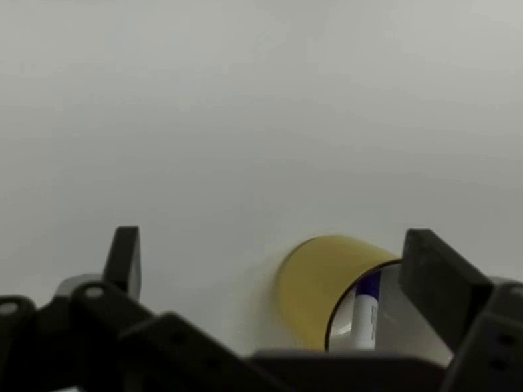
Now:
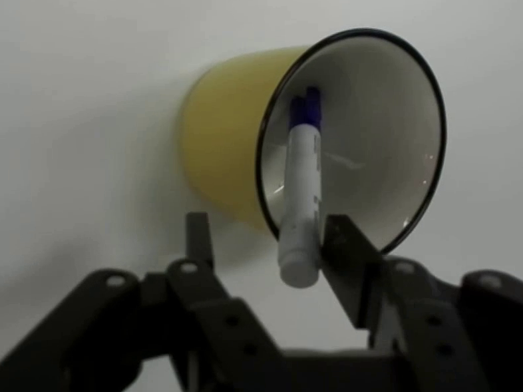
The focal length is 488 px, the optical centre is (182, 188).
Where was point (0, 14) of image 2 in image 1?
[164, 235]
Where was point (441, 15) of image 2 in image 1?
[486, 184]
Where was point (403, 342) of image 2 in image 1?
on the gripper
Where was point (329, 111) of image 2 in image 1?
[387, 278]
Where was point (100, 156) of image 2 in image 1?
[223, 313]
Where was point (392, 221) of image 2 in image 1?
hidden
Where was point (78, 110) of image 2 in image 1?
[209, 285]
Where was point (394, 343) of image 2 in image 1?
on the gripper
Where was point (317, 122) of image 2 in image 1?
[376, 295]
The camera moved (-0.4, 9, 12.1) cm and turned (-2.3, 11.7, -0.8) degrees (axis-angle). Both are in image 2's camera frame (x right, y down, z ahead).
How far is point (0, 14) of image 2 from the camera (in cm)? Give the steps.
Same point in image 1: (164, 235)
Lens distortion: small
Corrected for the turn = (164, 235) rotated by (2.3, -11.7, 0.8) degrees = (62, 215)
Disparity in y = 215 - 14 = 201 px
Pixels from centre = 215 - 188 = 27 px
Depth = (focal length * move down - pixels from centre * move ahead) / disparity = (488 * 9 - 27 * 12.1) / 201 = (4392 - 326.7) / 201 = 4065.3 / 201 = 20.2 cm
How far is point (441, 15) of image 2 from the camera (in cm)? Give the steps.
Same point in image 1: (486, 184)
Lens distortion: small
Corrected for the turn = (486, 184) rotated by (2.3, -11.7, 0.8) degrees = (362, 169)
Disparity in y = 169 - 15 = 154 px
Pixels from centre = 169 - 188 = -19 px
Depth = (focal length * move down - pixels from centre * move ahead) / disparity = (488 * 9 - (-19) * 12.1) / 154 = (4392 - (-229.9)) / 154 = 4621.9 / 154 = 30.0 cm
